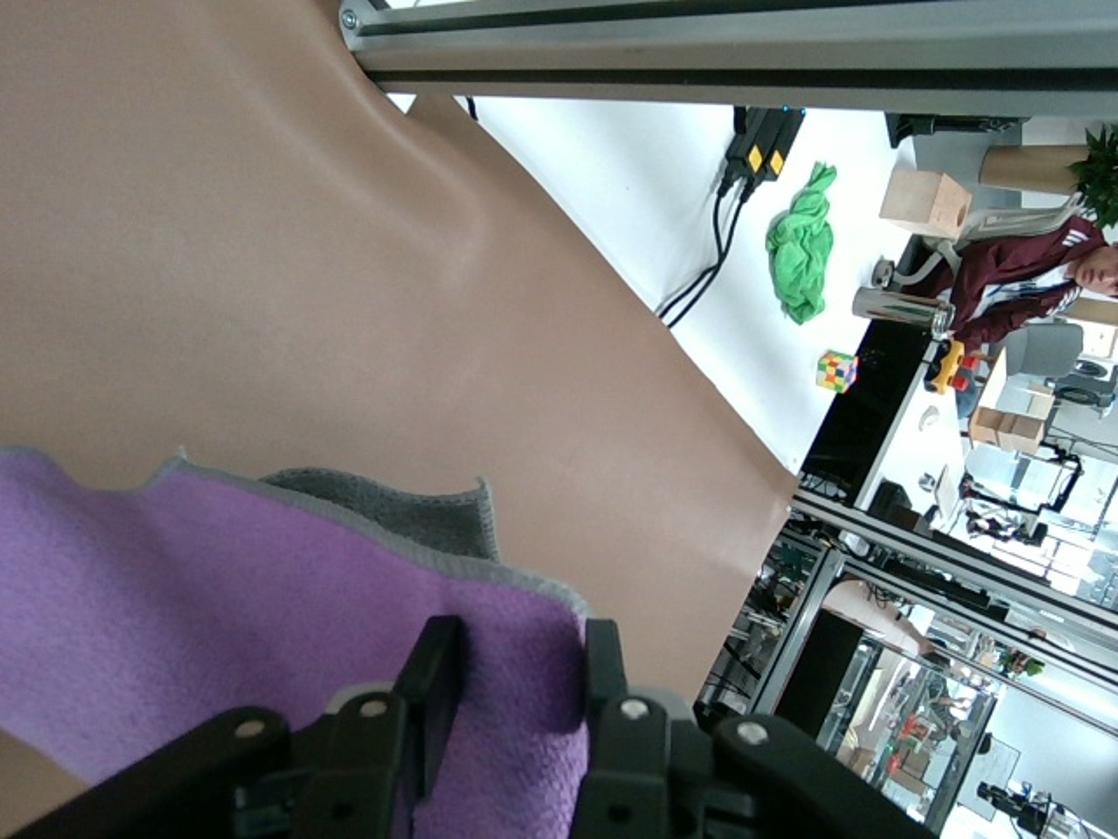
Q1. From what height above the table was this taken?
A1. 48.7 centimeters

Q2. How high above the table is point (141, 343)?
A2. 0.0 centimeters

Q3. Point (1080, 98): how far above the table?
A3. 43.6 centimeters

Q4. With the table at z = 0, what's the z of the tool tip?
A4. 39.1 centimeters

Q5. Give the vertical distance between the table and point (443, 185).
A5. 0.0 centimeters

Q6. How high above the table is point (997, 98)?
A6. 41.2 centimeters

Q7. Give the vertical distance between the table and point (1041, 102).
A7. 42.5 centimeters

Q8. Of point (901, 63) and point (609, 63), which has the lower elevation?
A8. point (609, 63)

